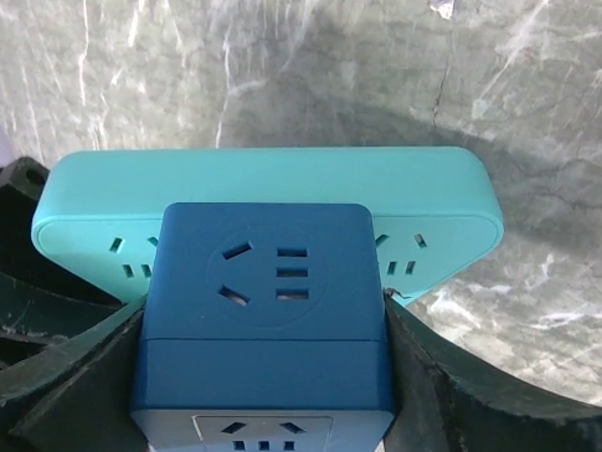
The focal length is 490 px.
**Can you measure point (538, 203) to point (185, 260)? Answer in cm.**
Approx. 12.1 cm

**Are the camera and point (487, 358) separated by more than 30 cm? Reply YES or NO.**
NO

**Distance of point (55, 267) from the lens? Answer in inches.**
Approx. 7.5 in

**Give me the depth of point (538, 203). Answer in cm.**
Approx. 17.0 cm

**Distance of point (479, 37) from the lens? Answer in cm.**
Approx. 15.6 cm

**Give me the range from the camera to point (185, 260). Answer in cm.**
Approx. 12.3 cm

